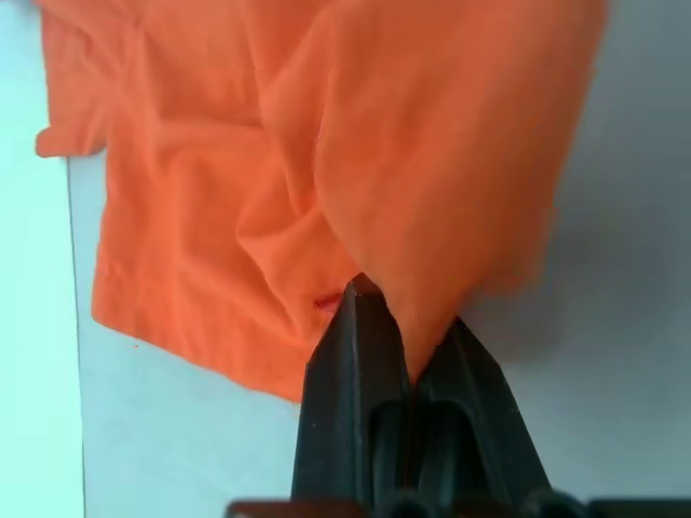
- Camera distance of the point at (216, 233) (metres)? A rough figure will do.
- I'd say 0.15 metres.
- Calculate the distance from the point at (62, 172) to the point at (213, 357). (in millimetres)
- About 197 millimetres.
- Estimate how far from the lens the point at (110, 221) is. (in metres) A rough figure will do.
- That's 0.18 metres.
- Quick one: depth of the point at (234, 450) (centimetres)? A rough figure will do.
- It's about 18 centimetres away.
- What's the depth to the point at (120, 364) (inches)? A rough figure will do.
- The camera is 9 inches from the point at (120, 364).
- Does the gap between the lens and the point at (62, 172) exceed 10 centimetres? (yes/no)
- yes
